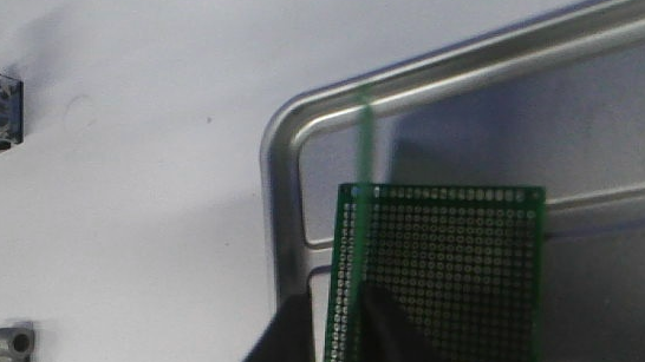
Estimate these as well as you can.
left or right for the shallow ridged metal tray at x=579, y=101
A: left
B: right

B

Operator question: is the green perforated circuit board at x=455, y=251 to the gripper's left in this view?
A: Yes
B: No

B

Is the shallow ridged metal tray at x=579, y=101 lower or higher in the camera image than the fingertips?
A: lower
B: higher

B

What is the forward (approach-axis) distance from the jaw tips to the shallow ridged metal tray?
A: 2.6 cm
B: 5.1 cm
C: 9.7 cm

B

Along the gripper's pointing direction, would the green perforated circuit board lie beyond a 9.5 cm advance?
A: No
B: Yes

A

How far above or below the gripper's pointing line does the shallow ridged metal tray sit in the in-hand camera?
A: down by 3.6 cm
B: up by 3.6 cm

B

